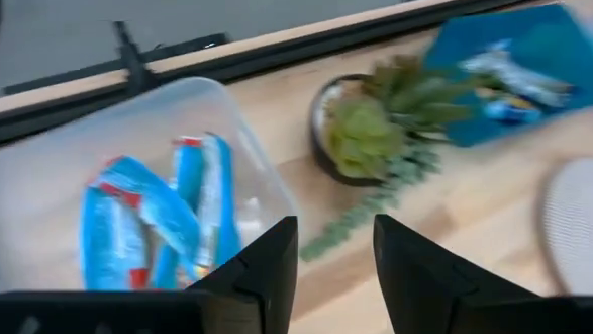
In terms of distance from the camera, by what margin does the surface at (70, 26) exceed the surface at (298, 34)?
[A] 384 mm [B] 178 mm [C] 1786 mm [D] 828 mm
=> D
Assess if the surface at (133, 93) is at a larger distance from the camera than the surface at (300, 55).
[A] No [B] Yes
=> A
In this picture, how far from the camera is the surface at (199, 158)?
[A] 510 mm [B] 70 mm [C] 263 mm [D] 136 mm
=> C
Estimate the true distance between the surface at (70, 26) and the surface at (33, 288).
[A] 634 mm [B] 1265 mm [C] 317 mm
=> B
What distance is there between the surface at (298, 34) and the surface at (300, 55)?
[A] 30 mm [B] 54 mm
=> A
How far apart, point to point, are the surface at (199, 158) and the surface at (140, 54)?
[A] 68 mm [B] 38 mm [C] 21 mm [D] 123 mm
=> D
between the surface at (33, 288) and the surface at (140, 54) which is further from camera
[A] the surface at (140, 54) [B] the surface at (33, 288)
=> A
